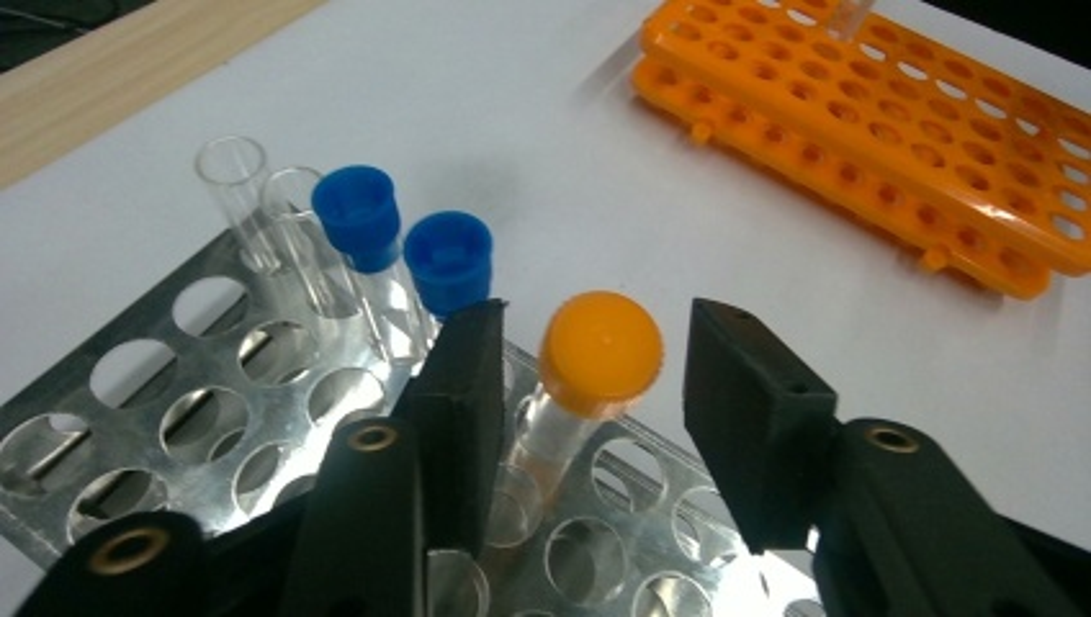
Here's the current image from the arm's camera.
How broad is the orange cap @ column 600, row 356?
1.9 cm
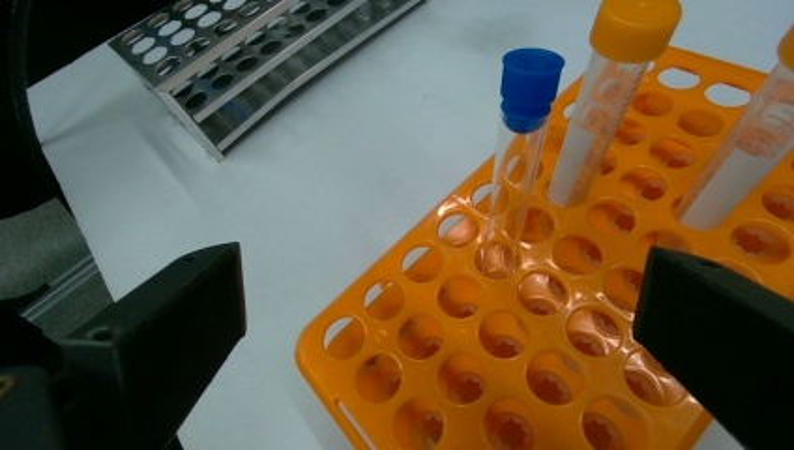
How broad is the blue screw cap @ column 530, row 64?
1.4 cm
